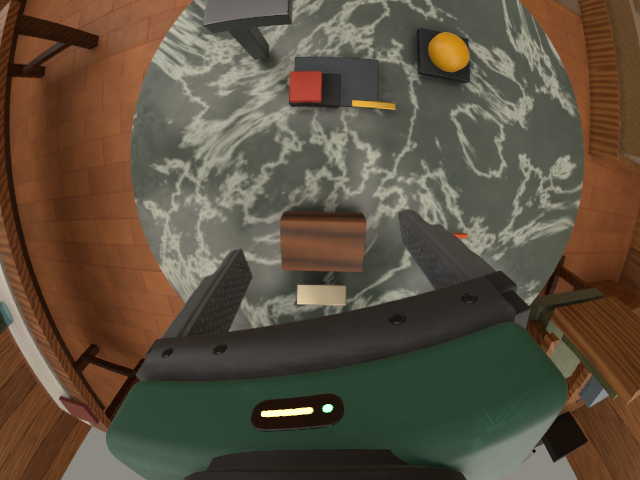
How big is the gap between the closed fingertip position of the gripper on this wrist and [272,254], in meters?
0.416

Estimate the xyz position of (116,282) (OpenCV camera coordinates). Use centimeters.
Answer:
(-150.7, 31.5, 159.5)

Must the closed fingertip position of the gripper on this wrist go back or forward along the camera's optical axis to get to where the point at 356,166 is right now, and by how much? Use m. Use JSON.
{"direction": "forward", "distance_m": 0.332}

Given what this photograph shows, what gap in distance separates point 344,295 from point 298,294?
0.093 meters

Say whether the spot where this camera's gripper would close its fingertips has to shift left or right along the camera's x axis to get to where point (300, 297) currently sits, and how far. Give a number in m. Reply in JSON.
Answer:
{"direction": "left", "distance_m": 0.041}

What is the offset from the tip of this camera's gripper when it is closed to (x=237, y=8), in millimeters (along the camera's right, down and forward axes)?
(-93, -261, 28)

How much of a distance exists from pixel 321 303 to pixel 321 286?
1.36 inches

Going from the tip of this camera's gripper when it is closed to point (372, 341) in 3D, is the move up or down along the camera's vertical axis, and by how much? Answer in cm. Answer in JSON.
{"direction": "down", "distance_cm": 2.0}

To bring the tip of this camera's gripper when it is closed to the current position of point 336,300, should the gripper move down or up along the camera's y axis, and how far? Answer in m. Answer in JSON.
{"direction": "down", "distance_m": 0.118}

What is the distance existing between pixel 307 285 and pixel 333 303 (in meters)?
0.064

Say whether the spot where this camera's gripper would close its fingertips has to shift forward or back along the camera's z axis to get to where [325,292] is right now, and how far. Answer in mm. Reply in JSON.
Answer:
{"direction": "forward", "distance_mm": 354}

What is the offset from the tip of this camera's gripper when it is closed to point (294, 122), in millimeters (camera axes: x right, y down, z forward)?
(-51, -232, 304)

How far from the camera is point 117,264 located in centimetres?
154.1

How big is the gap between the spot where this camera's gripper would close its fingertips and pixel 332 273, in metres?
0.422

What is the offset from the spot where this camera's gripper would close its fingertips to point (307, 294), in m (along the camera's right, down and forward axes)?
(-0.027, 0.106, 0.354)

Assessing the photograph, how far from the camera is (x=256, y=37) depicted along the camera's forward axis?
336mm

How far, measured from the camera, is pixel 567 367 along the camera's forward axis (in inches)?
42.50

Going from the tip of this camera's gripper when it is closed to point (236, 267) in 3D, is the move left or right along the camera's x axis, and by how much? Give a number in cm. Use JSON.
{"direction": "left", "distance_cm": 5.6}

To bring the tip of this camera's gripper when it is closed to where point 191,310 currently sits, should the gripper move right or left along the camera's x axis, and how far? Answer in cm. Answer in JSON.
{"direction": "left", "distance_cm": 6.3}

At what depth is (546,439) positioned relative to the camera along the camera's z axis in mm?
1327
